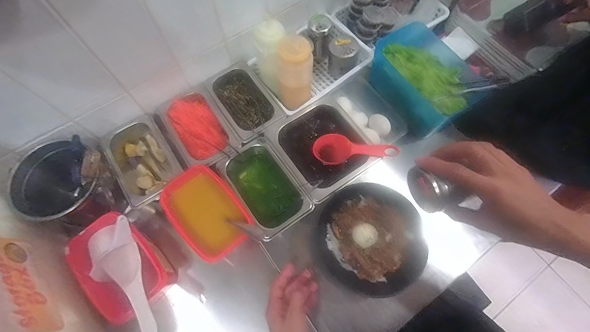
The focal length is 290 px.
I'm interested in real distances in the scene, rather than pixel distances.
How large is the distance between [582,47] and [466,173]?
1.607 feet

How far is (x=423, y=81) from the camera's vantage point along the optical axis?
57.4cm

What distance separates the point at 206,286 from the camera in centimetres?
54.6

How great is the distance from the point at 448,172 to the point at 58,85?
0.57 metres

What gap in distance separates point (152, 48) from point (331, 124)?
34.8 centimetres

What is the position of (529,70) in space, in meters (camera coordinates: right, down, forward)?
(0.494, -0.200, 0.604)

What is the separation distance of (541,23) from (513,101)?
16.9 cm

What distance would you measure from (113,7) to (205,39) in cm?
15.7

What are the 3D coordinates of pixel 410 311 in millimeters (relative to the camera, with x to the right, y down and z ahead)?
(200, 250, 495)

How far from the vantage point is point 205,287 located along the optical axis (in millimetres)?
545

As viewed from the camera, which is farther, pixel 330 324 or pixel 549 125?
pixel 549 125

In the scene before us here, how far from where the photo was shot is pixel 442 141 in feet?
2.00

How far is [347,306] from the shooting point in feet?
1.65

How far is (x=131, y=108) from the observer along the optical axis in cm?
55.8

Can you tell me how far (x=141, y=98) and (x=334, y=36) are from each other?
440 millimetres

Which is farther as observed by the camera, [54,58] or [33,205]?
[33,205]

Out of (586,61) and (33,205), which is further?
(586,61)

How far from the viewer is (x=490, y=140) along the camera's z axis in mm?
762

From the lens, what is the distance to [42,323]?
0.36m

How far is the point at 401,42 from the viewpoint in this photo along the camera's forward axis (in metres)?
0.61

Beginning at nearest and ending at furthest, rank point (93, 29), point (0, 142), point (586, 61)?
point (93, 29) < point (0, 142) < point (586, 61)

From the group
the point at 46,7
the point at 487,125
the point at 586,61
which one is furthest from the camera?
the point at 487,125

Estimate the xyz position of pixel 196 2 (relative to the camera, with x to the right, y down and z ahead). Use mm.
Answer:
(-159, -264, 464)
